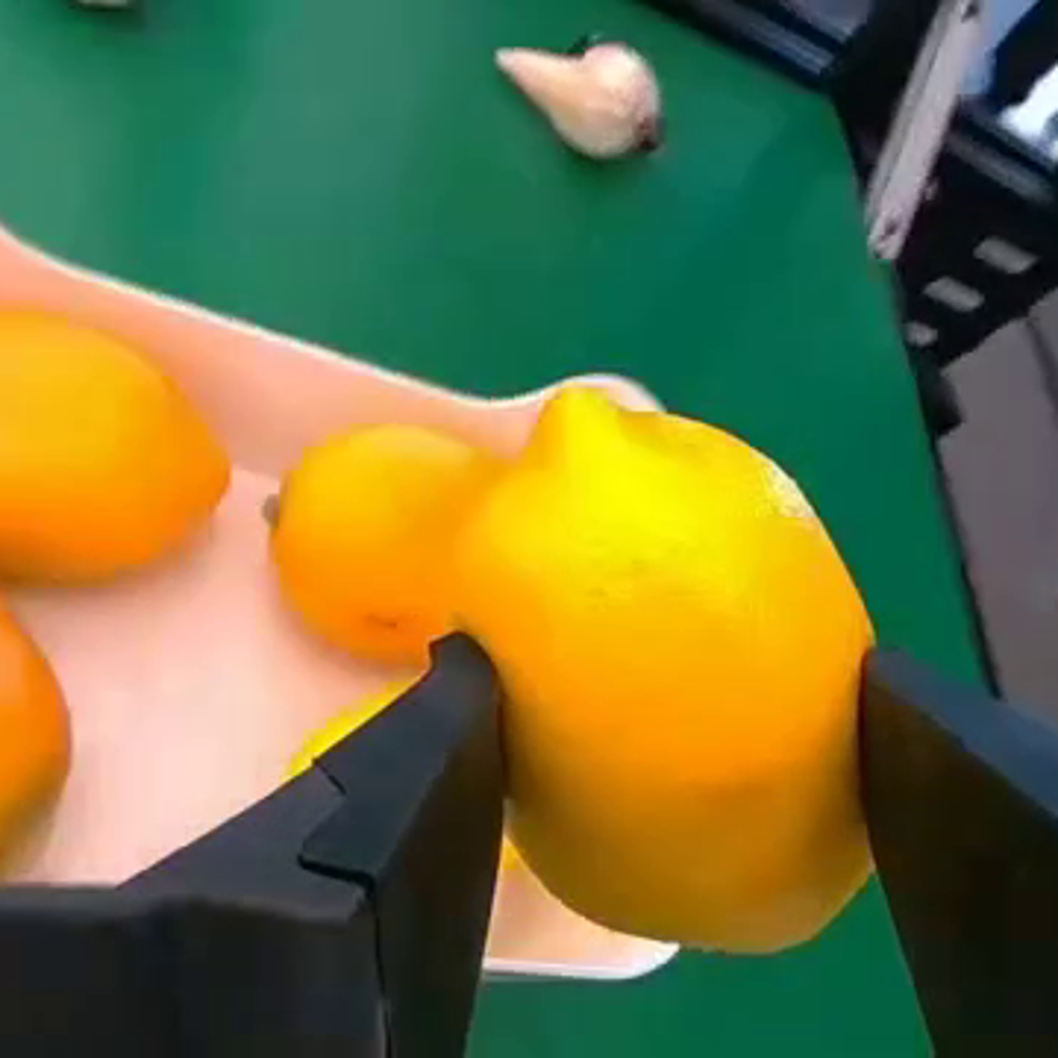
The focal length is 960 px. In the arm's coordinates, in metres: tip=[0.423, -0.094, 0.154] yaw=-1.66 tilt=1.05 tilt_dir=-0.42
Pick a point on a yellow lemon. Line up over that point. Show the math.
Yellow lemon: pixel (665, 621)
Where the gripper would land: (680, 704)
Offset right in the image ≈ -0.012 m
Offset up in the image ≈ -0.001 m
Image right, in the arm's axes = (cos(yaw), sin(yaw)) = (cos(-1.66), sin(-1.66)) = (-0.089, -0.996)
Image up, in the arm's axes = (-sin(yaw), cos(yaw)) = (0.996, -0.089)
Move = offset right · image right + offset up · image up = -0.012 · (-0.089, -0.996) + (-0.001) · (0.996, -0.089) = (0.000, 0.012) m
Target = tip + move = (0.423, -0.094) + (0.000, 0.012) = (0.423, -0.082) m
Distance to move = √(0.000² + 0.012²) = 0.012 m
Already lined up (within 0.02 m)? 0.012 < 0.02, so yes
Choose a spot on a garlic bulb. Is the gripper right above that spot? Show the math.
Garlic bulb: pixel (595, 89)
Where the gripper would land: (680, 704)
Offset right in the image ≈ 0.049 m (measured in the arm's xy plane; from this camera angle, the point appears left of the landing spot)
Offset up in the image ≈ 0.332 m
Image right, in the arm's axes = (cos(yaw), sin(yaw)) = (cos(-1.66), sin(-1.66)) = (-0.089, -0.996)
Image up, in the arm's axes = (-sin(yaw), cos(yaw)) = (0.996, -0.089)
Move = offset right · image right + offset up · image up = 0.049 · (-0.089, -0.996) + 0.332 · (0.996, -0.089) = (0.326, -0.078) m
Target = tip + move = (0.423, -0.094) + (0.326, -0.078) = (0.749, -0.172) m
Distance to move = √(0.326² + (-0.078)²) = 0.335 m
Lined up (within 0.02 m)? 0.335 ≥ 0.02, so no
